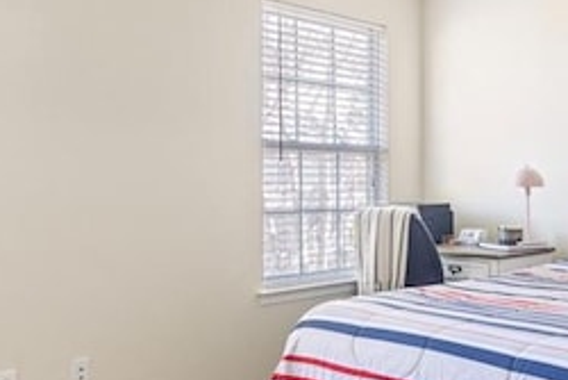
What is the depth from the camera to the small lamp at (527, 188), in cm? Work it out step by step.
Edge pixels: (528, 164), (528, 243)
Physical size across the line of sight ≈ 40.5 cm
Apparent size = 243 - 164 = 79 px
Focal length ≈ 700 px
Depth = focal length · physical size / apparent size = 700 · 40.5 / 79 = 358.9 cm
